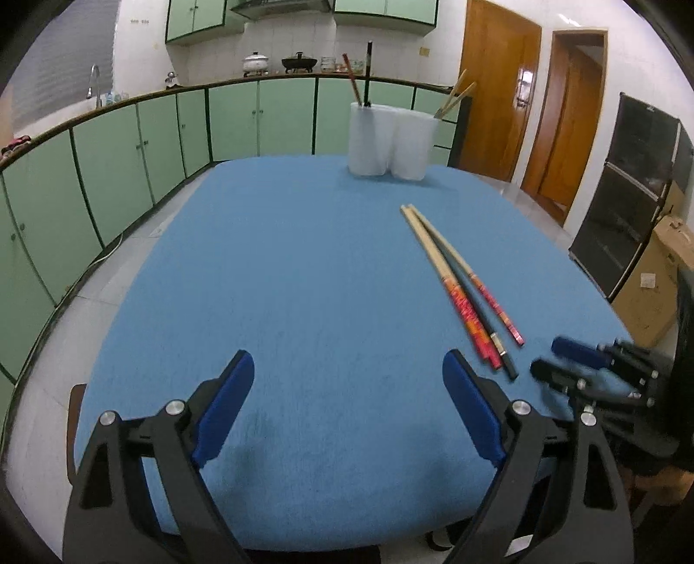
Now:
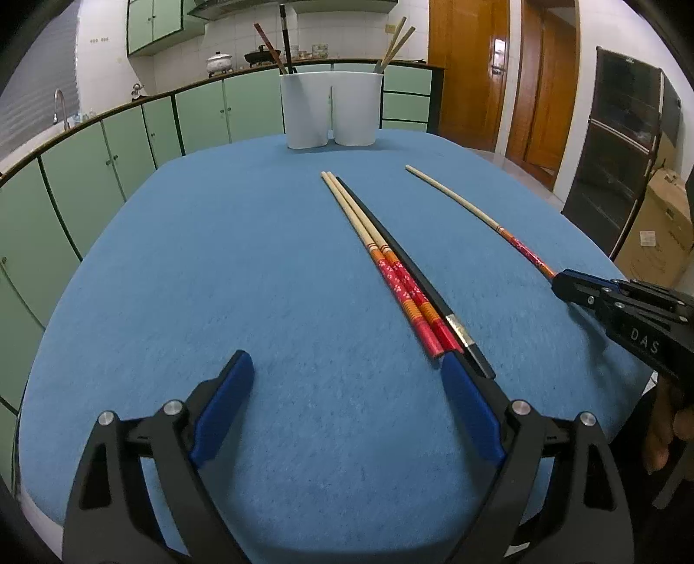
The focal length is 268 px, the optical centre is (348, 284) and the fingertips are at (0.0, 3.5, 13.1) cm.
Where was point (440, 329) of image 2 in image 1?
[487, 342]
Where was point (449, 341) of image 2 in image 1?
[490, 351]
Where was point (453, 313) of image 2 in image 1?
[500, 331]
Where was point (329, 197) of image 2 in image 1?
[404, 229]
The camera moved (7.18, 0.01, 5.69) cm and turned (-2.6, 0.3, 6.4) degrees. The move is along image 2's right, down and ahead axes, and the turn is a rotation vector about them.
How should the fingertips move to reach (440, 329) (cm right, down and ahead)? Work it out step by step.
Same point in image 1: (487, 342)
Lens distortion: too large to triangulate
Depth by eye ~ 12.4 cm
Right of the camera ~ 4.5 cm
Down from the camera ~ 2.2 cm
Offset = (right, down, depth) - fingertips = (4.5, 2.2, 12.4) - (0.0, 3.5, 13.1) = (4.5, -1.3, -0.7) cm
Is that point where the fingertips would close? maybe
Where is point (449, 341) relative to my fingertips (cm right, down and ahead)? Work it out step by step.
Same point in image 1: (490, 351)
Lens distortion: too large to triangulate
Depth by eye ~ 11.8 cm
Right of the camera ~ 4.7 cm
Down from the camera ~ 2.7 cm
Offset = (right, down, depth) - fingertips = (4.7, 2.7, 11.8) - (0.0, 3.5, 13.1) = (4.7, -0.8, -1.3) cm
Is that point where the fingertips would close? maybe
